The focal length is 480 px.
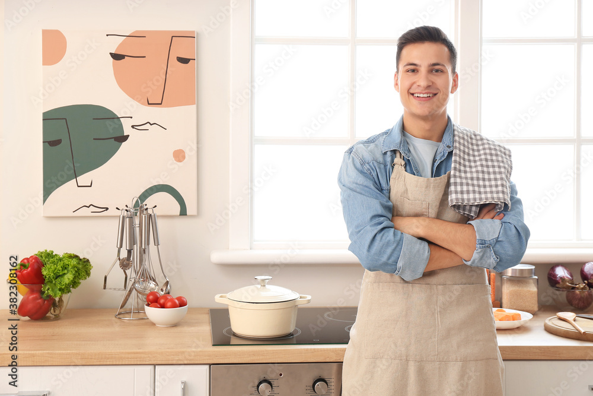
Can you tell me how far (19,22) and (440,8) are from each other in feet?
6.09

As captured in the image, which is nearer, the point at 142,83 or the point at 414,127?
the point at 414,127

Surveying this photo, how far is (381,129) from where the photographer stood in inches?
87.3

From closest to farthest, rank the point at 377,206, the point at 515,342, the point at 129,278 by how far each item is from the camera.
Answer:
the point at 377,206
the point at 515,342
the point at 129,278

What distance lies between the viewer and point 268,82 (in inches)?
85.6

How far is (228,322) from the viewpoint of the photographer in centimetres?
182

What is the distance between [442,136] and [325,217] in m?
0.90

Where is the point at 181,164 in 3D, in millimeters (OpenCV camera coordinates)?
(-501, -144, 2066)

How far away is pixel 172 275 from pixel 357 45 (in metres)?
1.33

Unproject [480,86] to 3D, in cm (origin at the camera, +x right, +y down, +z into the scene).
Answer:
(83, -50, 215)

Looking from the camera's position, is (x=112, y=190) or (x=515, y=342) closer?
(x=515, y=342)

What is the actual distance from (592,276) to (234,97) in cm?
171

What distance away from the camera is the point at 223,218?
6.93ft

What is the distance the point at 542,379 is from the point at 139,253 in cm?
153

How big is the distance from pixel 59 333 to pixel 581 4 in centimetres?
261

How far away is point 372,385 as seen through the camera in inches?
50.9

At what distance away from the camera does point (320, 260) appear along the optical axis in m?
2.08

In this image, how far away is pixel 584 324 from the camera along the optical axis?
1692 mm

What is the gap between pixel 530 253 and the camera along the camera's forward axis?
2094mm

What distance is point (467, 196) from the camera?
1294 mm

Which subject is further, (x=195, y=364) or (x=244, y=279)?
(x=244, y=279)

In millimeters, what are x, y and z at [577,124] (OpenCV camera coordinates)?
(1314, -341, 2227)

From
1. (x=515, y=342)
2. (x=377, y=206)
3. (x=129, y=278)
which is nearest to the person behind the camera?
(x=377, y=206)
